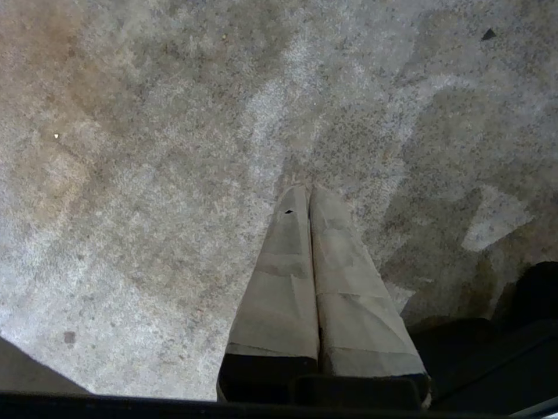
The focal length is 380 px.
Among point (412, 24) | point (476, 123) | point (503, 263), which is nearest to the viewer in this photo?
point (412, 24)

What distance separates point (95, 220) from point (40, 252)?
9.8 cm

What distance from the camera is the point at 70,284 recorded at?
52.0 centimetres

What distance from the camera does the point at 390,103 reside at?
435 mm

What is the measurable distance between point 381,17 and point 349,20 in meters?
0.034

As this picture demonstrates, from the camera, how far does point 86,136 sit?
0.457 meters

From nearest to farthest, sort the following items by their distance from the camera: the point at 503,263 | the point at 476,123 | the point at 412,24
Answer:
the point at 412,24 → the point at 476,123 → the point at 503,263

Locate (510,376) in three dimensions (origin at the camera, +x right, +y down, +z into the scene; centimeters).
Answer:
(18.2, 13.2, 29.5)

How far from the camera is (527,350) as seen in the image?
30.4 cm

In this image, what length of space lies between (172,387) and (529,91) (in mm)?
617

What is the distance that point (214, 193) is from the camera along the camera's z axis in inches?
18.61

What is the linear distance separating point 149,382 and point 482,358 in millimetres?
466

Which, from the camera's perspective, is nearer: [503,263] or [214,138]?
[214,138]

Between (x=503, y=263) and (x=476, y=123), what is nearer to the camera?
(x=476, y=123)

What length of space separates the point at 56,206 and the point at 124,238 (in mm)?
97

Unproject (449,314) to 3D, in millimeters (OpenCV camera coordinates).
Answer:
(232, 144, 511)

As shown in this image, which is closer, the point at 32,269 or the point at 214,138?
the point at 214,138

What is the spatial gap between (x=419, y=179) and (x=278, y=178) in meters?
0.172

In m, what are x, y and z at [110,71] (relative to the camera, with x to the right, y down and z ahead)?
(-0.197, -0.161, 0.435)

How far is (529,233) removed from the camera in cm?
47.4

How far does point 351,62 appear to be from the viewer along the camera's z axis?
16.68 inches

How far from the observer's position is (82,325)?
538 millimetres

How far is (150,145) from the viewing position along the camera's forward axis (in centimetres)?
45.8
